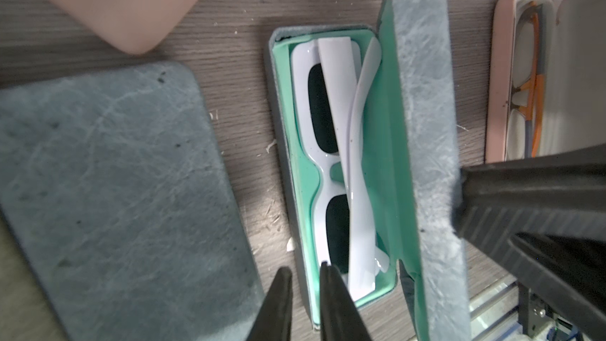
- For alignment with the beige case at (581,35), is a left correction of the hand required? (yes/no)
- No
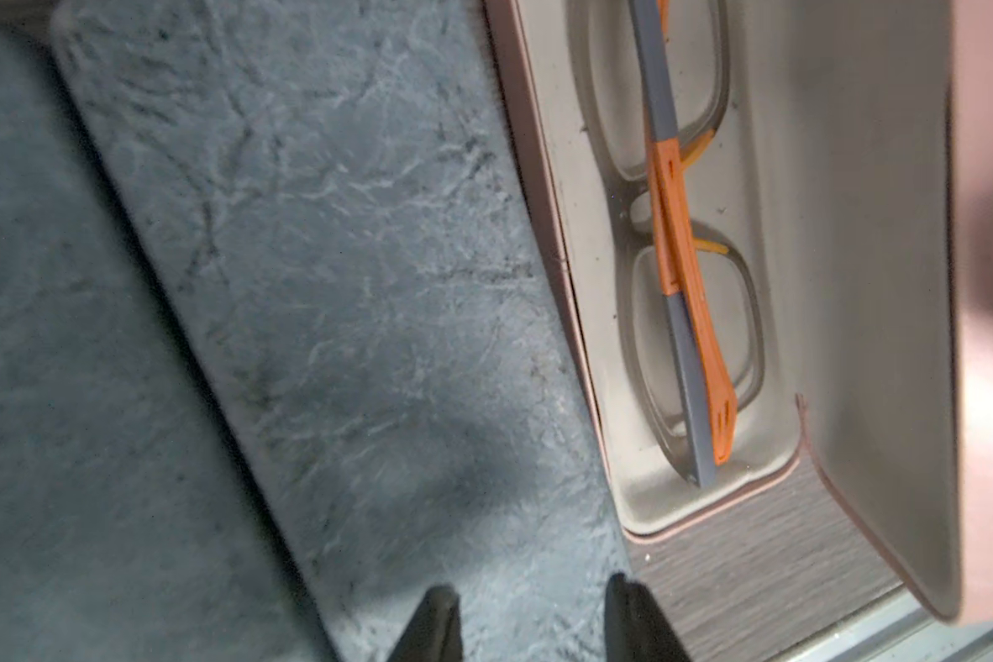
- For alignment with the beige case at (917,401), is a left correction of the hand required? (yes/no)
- No
